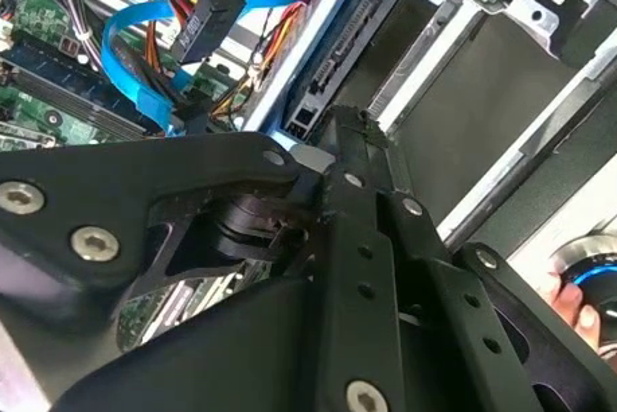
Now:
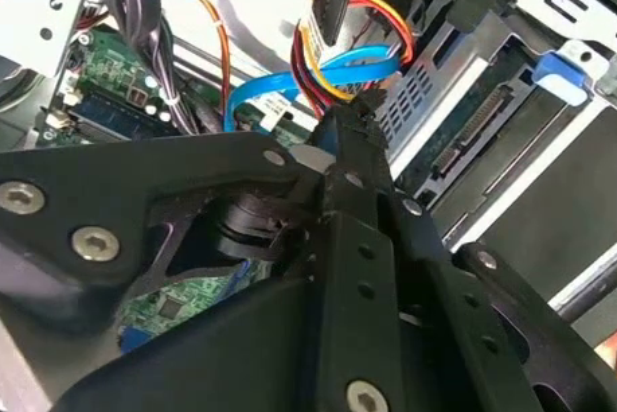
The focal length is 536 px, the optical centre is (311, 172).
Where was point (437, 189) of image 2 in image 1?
[317, 103]
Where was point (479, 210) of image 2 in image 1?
hidden
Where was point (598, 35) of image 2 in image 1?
out of view
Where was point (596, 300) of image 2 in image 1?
[482, 221]
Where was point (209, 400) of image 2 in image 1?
on the gripper
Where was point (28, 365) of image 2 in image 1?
on the gripper
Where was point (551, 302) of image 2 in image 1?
[441, 226]
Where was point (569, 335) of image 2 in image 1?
on the gripper
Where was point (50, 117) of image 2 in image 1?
out of view
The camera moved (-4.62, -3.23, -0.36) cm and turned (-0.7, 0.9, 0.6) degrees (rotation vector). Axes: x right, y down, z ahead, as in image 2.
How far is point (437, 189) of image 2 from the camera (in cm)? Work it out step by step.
Same point in image 1: (317, 103)
Lens distortion: small
Corrected for the turn = (317, 103) rotated by (0.7, -0.9, -0.6) degrees = (308, 96)
Disparity in x = 308 - 437 = -129 px
Pixels from centre = 308 - 311 = -3 px
Depth = (focal length * move right - pixels from centre * move ahead) / disparity = (536 * (-4.62) - (-3) * (-0.36)) / (-129) = (-2476.32 - 1.08) / (-129) = -2477.4 / (-129) = 19.2 cm
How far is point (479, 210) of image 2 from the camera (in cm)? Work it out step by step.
Same point in image 1: hidden, so can't triangulate
Estimated depth ~ 19.7 cm
